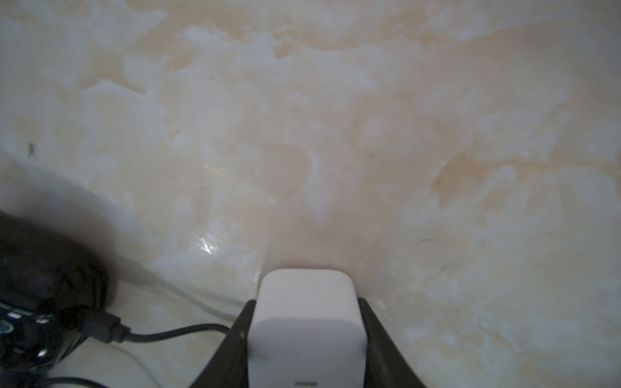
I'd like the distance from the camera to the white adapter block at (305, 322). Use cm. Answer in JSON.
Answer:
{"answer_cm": 6.9}
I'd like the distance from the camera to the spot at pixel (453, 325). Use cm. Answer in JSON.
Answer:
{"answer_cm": 9.2}
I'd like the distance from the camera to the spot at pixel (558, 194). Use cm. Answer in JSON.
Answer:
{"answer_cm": 7.6}
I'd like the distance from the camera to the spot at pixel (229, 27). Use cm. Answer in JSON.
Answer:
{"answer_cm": 7.4}
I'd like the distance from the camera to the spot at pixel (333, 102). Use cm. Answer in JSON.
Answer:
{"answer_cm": 7.6}
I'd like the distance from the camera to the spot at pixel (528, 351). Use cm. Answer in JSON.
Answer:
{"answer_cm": 9.1}
